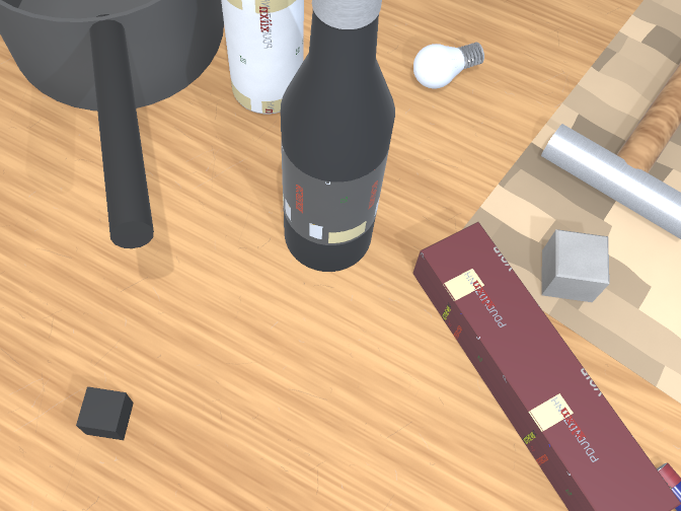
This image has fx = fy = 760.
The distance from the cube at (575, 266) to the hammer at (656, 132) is 132 millimeters.
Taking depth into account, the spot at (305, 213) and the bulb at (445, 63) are 184 millimeters apart.
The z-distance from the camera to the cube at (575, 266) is 481 millimeters.
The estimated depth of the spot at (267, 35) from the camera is 482 millimeters.
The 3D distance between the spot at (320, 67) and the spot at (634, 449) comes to 273 millimeters.
